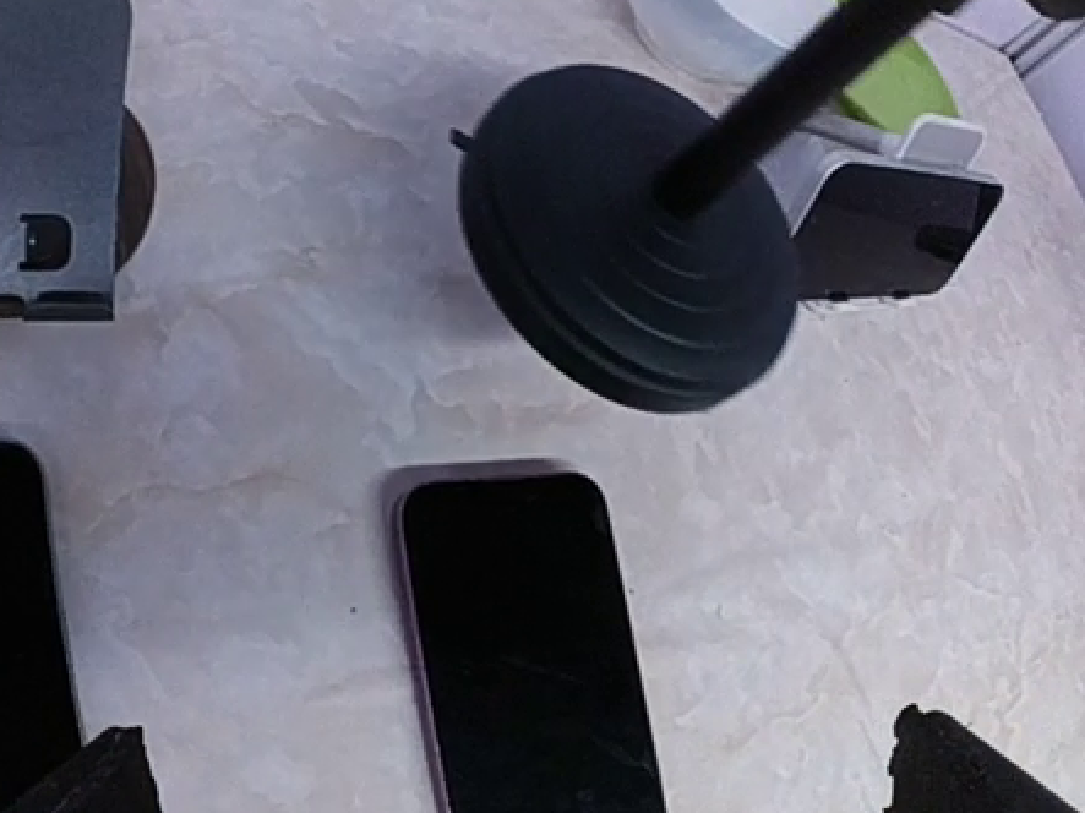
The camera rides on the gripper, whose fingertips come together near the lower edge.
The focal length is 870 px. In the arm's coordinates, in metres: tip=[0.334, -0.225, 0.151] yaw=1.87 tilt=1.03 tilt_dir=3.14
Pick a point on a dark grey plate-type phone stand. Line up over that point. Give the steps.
Dark grey plate-type phone stand: at (6, 140)
Where the gripper would land: (284, 777)
Error right in the image ≈ -0.105 m
Error up in the image ≈ 0.149 m
Image right, in the arm's axes = (cos(yaw), sin(yaw)) = (cos(1.87), sin(1.87)) = (-0.295, 0.956)
Image up, in the arm's axes = (-sin(yaw), cos(yaw)) = (-0.956, -0.295)
Move = error right · image right + error up · image up = -0.105 · (-0.295, 0.956) + 0.149 · (-0.956, -0.295) = (-0.111, -0.144) m
Target = tip + move = (0.334, -0.225) + (-0.111, -0.144) = (0.223, -0.369) m
Distance to move = √((-0.111)² + (-0.144)²) = 0.182 m
Lined up before the move (within 0.02 m)? 0.182 ≥ 0.02, so no
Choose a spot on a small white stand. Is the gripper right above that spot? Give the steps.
Small white stand: at (929, 140)
Where the gripper would land: (284, 777)
Error right in the image ≈ 0.217 m
Error up in the image ≈ 0.231 m
Image right, in the arm's axes = (cos(yaw), sin(yaw)) = (cos(1.87), sin(1.87)) = (-0.295, 0.956)
Image up, in the arm's axes = (-sin(yaw), cos(yaw)) = (-0.956, -0.295)
Move = error right · image right + error up · image up = 0.217 · (-0.295, 0.956) + 0.231 · (-0.956, -0.295) = (-0.285, 0.139) m
Target = tip + move = (0.334, -0.225) + (-0.285, 0.139) = (0.049, -0.086) m
Distance to move = √((-0.285)² + 0.139²) = 0.317 m
Lined up (within 0.02 m)? 0.317 ≥ 0.02, so no
